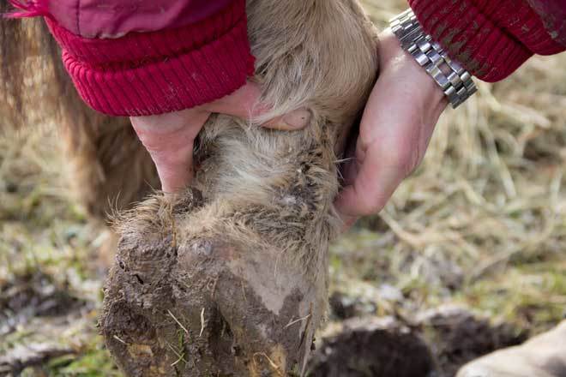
<question>What's the depth to the wristwatch at 433,58 in centimeters? Roughly is fine. Just the number.</question>
<answer>59</answer>
